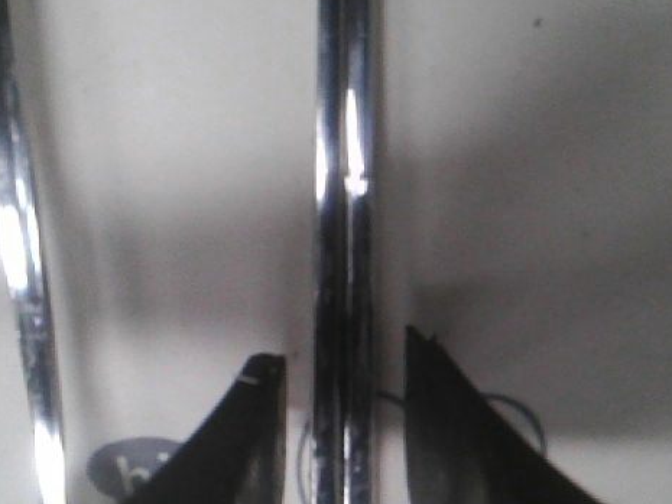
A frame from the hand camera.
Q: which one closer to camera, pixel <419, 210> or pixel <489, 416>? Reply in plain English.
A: Between pixel <419, 210> and pixel <489, 416>, the one more in the foreground is pixel <489, 416>.
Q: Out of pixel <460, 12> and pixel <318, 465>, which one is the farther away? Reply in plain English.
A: When pixel <460, 12> and pixel <318, 465> are compared by camera distance, the farther is pixel <318, 465>.
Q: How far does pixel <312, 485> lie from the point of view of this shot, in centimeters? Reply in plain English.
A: In this image, the depth of pixel <312, 485> is roughly 13.9 centimeters.
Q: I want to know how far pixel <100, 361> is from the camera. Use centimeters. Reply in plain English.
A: The distance from the camera to pixel <100, 361> is 13.6 centimeters.
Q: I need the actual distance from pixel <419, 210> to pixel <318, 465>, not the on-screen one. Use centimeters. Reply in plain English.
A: The Euclidean distance from pixel <419, 210> to pixel <318, 465> measures 5.3 centimeters.
